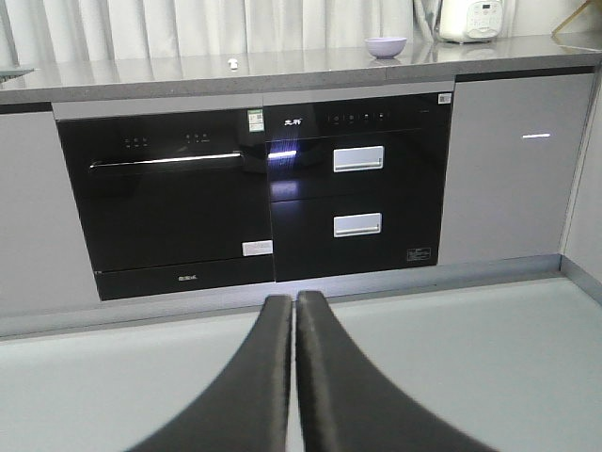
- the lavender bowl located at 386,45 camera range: 1474 mm
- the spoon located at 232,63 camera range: 1543 mm
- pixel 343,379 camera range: 78 mm
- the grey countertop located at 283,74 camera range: 1341 mm
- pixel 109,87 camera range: 1299 mm
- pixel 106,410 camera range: 1285 mm
